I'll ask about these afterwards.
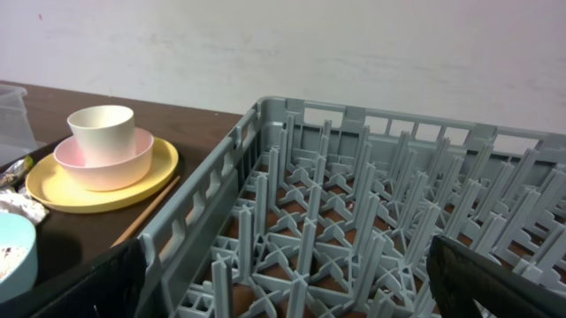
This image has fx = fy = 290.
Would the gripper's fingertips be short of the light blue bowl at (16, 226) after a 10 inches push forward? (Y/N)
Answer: N
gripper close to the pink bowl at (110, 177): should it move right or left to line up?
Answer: left
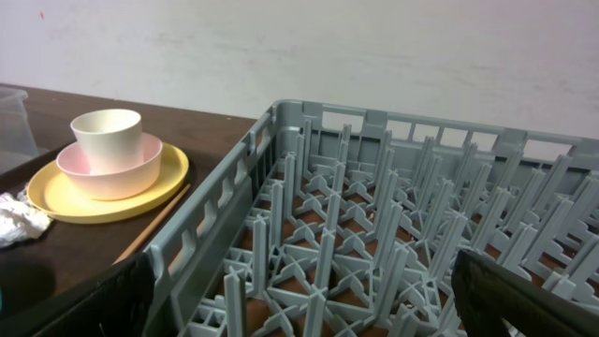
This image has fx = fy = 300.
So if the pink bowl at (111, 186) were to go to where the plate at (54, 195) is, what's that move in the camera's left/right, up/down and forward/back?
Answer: left: 3 inches, down: 0 inches, forward: 1 inch
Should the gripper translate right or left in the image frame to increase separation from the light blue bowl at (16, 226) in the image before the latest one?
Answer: right
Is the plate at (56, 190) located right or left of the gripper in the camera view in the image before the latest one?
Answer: left
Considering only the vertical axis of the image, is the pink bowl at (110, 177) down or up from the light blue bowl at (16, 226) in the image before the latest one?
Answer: up
